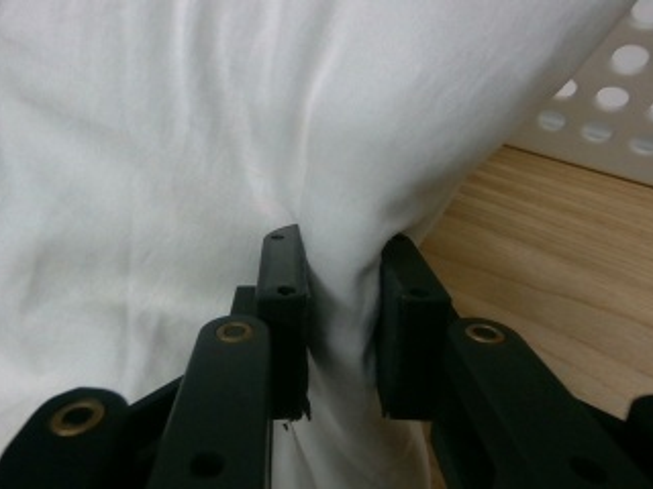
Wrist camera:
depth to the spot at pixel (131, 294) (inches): 5.4
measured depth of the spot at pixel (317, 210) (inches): 3.7
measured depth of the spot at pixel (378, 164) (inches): 3.4
